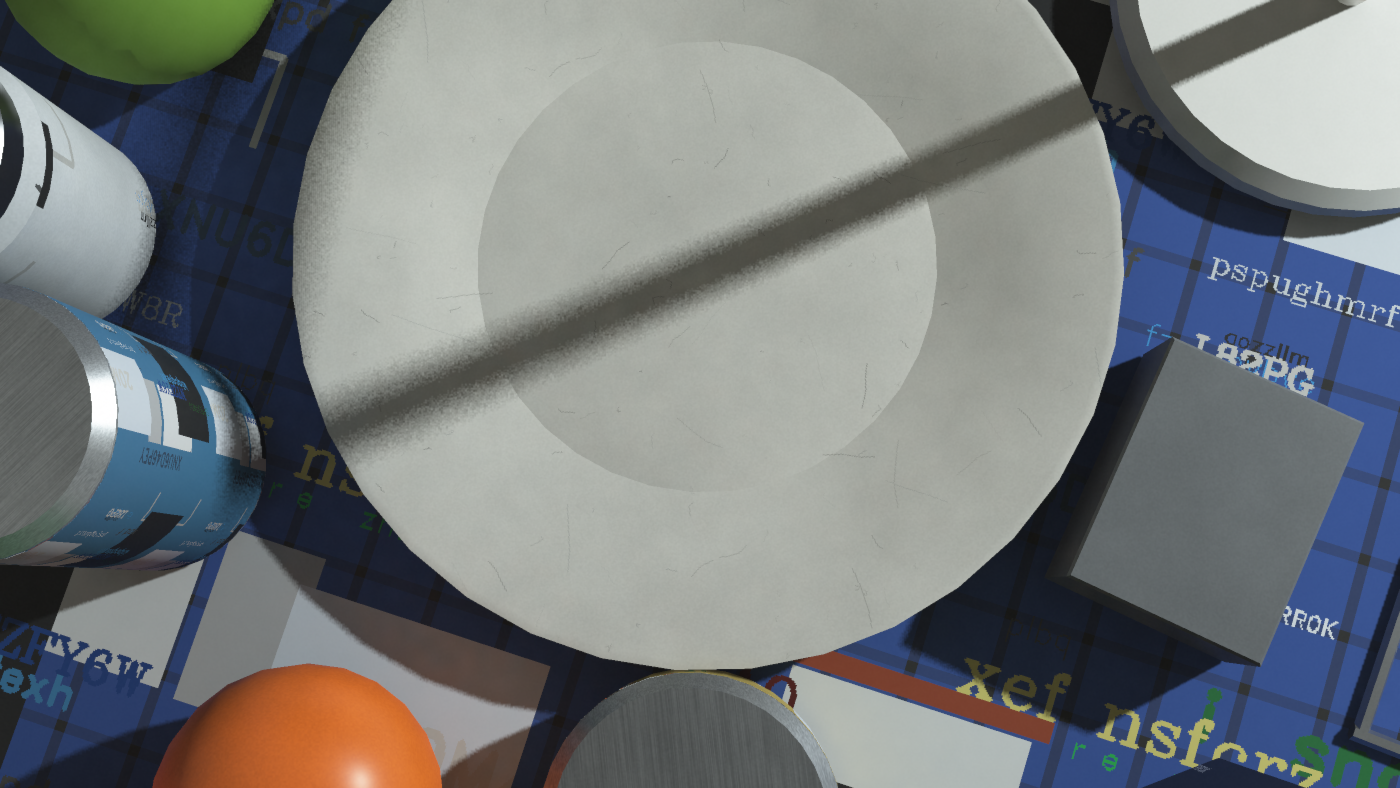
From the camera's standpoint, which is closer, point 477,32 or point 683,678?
point 683,678

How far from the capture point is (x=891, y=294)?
47.3 centimetres

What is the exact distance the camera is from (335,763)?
0.398 m

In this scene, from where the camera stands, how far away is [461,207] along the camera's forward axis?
0.479 meters

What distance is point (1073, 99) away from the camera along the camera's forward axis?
460 millimetres

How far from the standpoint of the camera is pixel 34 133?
1.327 feet

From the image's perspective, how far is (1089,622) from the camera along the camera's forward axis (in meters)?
0.463

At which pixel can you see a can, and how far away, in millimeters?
[116,445], 360 millimeters

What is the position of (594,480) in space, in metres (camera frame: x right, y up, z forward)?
(-0.032, -0.026, 0.467)

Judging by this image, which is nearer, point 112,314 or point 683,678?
point 683,678

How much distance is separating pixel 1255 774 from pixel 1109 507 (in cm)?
8.1

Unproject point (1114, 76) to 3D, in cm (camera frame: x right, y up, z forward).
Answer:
(13.0, 10.0, 48.4)

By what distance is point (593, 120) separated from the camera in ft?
1.585

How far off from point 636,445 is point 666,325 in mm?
38

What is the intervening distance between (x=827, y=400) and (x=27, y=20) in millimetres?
257

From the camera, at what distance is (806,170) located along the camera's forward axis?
0.479 meters

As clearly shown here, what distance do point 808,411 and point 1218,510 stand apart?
0.398 ft
